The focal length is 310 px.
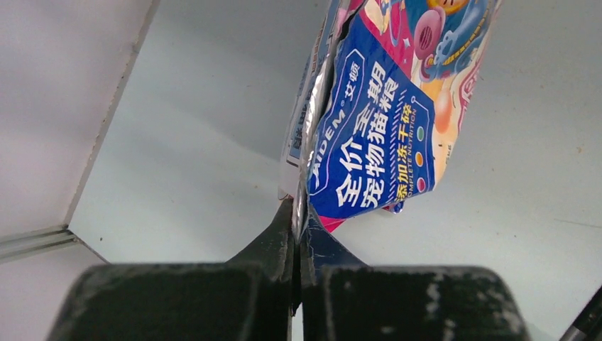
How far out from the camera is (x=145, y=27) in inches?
20.02

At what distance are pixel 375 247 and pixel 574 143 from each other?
0.255 m

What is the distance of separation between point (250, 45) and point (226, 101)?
9.0 centimetres

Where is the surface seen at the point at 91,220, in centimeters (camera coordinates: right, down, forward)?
(-38.3, 8.9, 54.6)

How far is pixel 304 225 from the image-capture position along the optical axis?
109 mm

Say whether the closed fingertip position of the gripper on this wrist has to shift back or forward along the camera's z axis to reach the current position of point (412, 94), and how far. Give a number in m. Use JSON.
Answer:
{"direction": "forward", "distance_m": 0.052}

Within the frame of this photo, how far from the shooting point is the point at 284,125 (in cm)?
43.6

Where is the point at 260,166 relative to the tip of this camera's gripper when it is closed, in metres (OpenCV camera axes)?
(-0.059, -0.025, 0.298)

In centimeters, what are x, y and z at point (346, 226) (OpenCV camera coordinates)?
(5.8, 7.5, 41.3)

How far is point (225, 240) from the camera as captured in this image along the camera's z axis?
0.467 m

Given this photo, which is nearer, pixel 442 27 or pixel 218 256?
pixel 442 27

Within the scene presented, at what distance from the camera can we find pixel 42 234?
54.7 centimetres

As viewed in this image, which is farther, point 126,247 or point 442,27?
point 126,247

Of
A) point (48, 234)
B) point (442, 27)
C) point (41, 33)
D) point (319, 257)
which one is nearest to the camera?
point (319, 257)

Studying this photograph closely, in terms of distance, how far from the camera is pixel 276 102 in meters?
0.438

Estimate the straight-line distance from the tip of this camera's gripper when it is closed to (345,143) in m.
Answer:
0.040

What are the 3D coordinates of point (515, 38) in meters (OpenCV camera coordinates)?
(0.248, -0.155, 0.351)

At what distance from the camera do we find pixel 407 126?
0.206m

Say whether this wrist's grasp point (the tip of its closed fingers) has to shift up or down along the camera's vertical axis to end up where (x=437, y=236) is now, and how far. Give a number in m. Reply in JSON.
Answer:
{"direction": "down", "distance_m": 0.063}

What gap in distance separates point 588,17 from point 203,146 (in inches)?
19.88

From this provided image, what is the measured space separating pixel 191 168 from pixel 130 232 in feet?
0.543

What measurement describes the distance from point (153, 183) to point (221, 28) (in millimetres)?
270

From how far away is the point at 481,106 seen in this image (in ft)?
1.190

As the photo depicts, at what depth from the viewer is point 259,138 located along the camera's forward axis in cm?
44.6

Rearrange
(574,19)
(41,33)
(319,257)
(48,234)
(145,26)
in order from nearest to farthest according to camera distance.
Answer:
(319,257) → (574,19) → (41,33) → (145,26) → (48,234)

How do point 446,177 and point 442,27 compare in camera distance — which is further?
point 446,177

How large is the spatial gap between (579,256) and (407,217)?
7.34 inches
